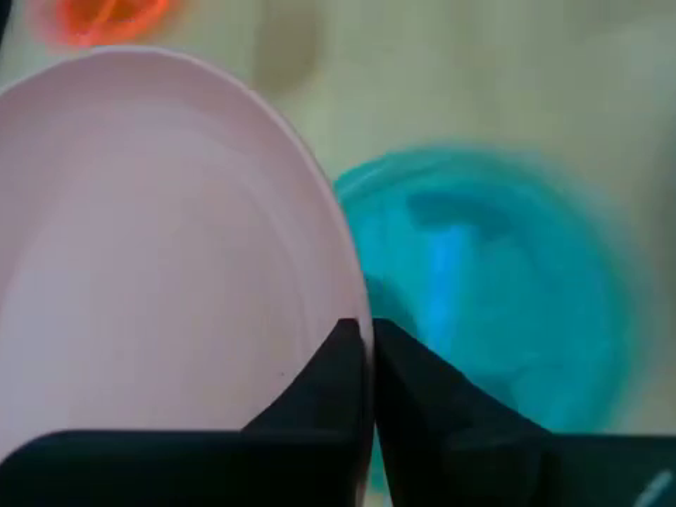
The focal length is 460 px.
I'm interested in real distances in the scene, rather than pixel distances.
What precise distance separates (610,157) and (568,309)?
74 millimetres

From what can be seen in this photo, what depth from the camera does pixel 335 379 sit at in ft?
0.239

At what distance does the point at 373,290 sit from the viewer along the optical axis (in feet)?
0.725

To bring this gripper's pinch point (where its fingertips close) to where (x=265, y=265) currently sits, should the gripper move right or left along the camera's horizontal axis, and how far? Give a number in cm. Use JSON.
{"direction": "left", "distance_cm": 2.6}

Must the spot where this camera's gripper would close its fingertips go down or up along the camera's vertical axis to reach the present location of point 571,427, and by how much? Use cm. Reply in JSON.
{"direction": "down", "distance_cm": 4.8}

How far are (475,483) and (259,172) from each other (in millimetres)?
97

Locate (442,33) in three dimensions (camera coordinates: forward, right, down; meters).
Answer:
(0.259, 0.059, -0.124)

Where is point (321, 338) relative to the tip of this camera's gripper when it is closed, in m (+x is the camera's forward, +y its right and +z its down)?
(0.008, -0.010, 0.002)

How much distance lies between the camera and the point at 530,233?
0.210 metres

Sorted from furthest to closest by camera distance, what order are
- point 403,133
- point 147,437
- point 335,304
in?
1. point 403,133
2. point 335,304
3. point 147,437

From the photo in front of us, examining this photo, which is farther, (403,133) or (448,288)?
(403,133)

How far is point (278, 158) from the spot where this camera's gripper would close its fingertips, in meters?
0.051

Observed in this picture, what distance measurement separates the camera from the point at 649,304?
0.189 m

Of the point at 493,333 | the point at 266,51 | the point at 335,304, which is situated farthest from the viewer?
the point at 266,51

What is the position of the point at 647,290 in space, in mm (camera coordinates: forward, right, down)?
(190, 127, 15)

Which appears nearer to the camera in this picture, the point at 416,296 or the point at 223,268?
the point at 223,268

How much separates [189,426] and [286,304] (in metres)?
0.045

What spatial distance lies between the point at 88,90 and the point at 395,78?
0.560 feet

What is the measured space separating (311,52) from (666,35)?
7.22 inches

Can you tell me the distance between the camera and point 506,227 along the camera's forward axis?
0.214m

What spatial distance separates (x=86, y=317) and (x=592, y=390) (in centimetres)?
18.9

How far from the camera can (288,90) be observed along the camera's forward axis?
27.6cm

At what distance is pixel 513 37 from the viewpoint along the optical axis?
0.246m

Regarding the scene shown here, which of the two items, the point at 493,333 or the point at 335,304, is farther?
the point at 493,333

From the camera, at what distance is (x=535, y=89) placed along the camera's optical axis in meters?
0.233

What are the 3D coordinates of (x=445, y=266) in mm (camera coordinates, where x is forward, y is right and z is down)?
(215, 50, 6)

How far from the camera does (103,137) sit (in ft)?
0.464
